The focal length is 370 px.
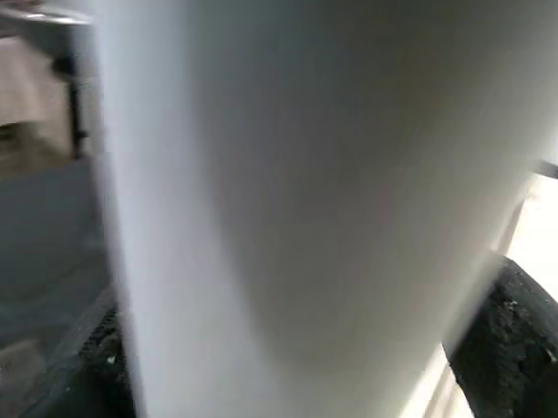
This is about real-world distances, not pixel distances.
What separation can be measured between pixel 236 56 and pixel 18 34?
2.844ft

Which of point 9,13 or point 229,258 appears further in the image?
point 9,13

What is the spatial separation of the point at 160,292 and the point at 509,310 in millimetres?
52

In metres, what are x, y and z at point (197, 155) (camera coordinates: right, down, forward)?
(-0.011, -0.007, 0.051)

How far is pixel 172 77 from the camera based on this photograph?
5.6 cm

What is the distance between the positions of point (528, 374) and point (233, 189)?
5.3cm

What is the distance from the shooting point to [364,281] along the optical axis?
54 millimetres

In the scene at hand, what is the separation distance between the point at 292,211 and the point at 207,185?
0.012 metres

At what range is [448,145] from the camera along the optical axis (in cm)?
5.2

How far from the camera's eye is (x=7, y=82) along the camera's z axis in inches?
30.92

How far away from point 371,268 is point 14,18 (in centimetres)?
88.4

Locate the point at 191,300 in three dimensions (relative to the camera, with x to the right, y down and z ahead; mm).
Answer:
(-13, 13, 52)

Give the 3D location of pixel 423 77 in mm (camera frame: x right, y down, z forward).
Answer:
(19, -18, 49)

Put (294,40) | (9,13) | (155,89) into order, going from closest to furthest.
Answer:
(294,40)
(155,89)
(9,13)

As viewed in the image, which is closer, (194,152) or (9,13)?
(194,152)

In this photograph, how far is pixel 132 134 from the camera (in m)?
0.059

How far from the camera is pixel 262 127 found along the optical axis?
0.048 meters

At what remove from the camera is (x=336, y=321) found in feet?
0.180

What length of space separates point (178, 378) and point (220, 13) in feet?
0.168

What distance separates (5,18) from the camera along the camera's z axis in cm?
68.3

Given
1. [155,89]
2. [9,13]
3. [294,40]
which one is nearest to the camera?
[294,40]

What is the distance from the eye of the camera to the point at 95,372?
0.162ft
